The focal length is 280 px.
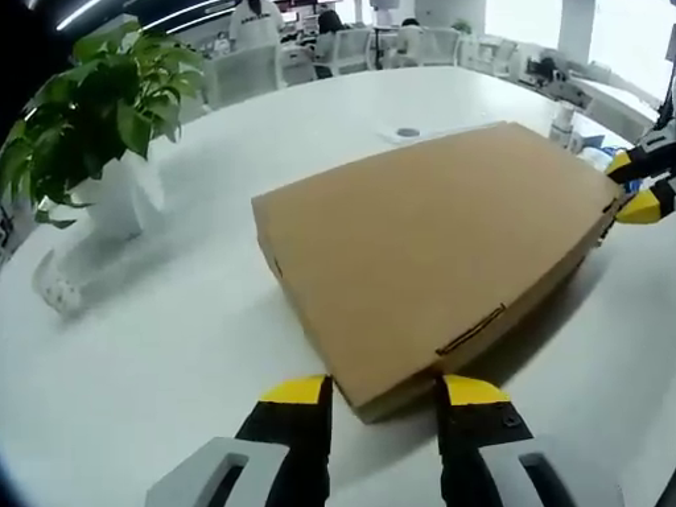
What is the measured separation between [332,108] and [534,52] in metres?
4.700

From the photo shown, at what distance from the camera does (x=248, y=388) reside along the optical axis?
0.189 m

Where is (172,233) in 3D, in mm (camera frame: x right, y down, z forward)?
(-232, -28, 339)

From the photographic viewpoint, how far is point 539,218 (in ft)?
0.462

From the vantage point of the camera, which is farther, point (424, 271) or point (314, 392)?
point (424, 271)

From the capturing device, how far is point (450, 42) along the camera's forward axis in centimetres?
218.2

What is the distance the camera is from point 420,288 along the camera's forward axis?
12.1cm

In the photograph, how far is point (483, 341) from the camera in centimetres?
11.6

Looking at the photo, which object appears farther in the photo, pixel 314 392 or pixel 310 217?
pixel 310 217

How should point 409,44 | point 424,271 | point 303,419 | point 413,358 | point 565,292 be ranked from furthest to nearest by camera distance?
point 409,44
point 565,292
point 424,271
point 413,358
point 303,419

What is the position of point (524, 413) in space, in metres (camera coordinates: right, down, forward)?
(0.127, 0.115, 0.141)

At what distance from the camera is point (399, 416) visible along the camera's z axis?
6.36 inches

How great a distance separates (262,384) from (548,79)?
16.406ft

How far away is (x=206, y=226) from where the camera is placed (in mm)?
335

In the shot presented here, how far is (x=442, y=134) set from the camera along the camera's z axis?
43.2 cm

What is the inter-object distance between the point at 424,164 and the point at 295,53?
290.2cm

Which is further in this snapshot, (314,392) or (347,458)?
(347,458)

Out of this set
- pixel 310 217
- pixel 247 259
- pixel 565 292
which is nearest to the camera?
pixel 310 217

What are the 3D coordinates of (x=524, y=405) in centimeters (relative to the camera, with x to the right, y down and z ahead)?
(12.9, 11.0, 14.4)

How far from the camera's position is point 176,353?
0.217m

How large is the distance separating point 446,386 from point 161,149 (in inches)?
32.36

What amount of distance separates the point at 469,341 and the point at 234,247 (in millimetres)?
262

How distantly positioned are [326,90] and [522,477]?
85.5 centimetres
